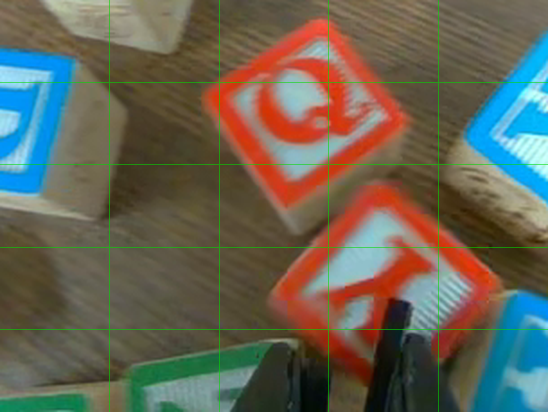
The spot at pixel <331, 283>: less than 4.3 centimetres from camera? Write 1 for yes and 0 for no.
0

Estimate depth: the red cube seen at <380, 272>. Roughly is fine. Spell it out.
eleven centimetres

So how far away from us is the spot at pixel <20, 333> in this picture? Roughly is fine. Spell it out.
fourteen centimetres

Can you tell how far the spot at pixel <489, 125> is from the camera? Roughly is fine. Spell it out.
eleven centimetres

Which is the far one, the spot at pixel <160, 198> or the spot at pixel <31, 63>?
the spot at pixel <160, 198>

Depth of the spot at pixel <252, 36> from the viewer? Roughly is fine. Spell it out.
fifteen centimetres

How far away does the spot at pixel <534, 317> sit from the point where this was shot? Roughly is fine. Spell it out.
ten centimetres

